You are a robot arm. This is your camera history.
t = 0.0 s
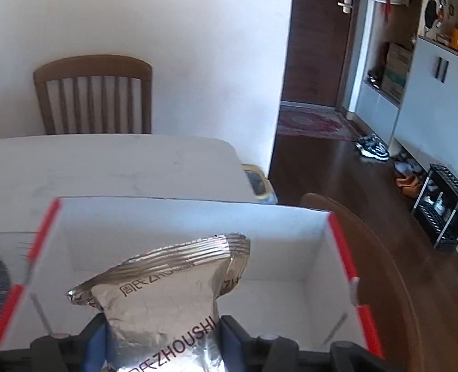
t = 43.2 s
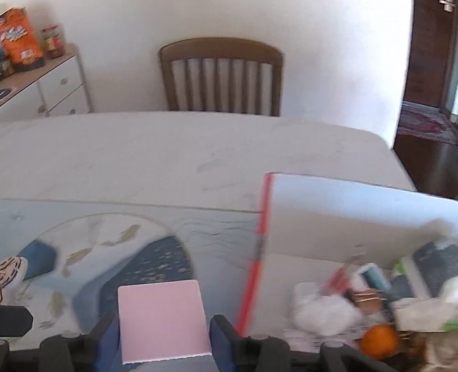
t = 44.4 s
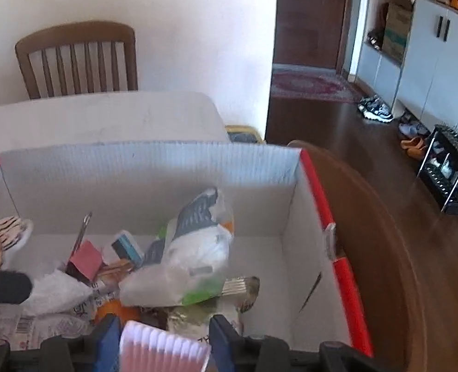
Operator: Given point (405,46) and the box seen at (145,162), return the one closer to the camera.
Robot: box seen at (145,162)
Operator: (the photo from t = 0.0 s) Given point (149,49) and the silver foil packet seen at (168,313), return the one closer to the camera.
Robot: silver foil packet seen at (168,313)
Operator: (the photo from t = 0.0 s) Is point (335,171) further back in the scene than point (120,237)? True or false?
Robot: true
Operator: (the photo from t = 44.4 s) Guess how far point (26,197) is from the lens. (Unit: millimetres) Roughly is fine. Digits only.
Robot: 295
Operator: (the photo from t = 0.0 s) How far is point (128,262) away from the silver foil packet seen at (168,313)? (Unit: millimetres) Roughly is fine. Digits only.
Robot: 28
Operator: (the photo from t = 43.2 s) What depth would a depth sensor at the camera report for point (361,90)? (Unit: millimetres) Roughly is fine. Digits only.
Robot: 1243
